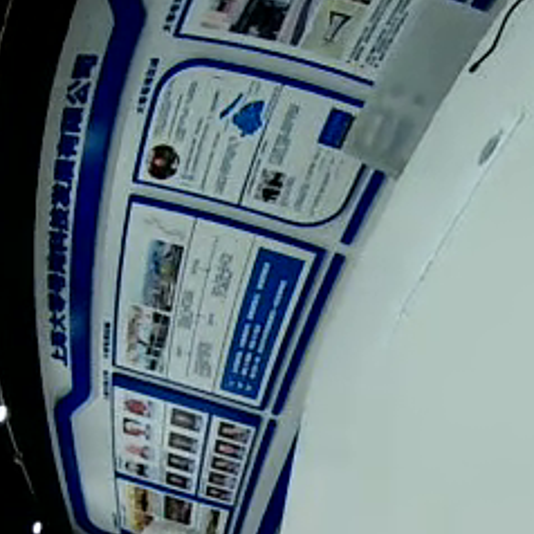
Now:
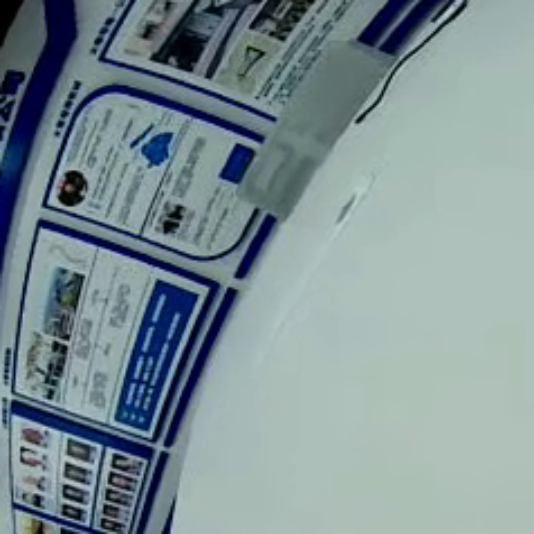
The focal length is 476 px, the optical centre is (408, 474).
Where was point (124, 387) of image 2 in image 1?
[230, 355]
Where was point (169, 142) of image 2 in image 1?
[261, 110]
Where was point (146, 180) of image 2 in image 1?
[241, 149]
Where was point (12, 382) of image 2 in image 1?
[112, 355]
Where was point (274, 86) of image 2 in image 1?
[365, 49]
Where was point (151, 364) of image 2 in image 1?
[257, 332]
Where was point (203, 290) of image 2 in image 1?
[308, 256]
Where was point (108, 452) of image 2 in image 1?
[215, 420]
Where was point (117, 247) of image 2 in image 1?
[216, 217]
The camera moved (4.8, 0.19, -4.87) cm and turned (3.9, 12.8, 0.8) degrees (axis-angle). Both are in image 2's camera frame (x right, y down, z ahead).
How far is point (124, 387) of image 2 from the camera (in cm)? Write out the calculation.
Match in image 1: (230, 355)
Lens distortion: too large to triangulate
Depth ≈ 234.1 cm
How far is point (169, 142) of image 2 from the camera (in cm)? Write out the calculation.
Match in image 1: (261, 110)
Lens distortion: too large to triangulate
Depth ≈ 148.6 cm
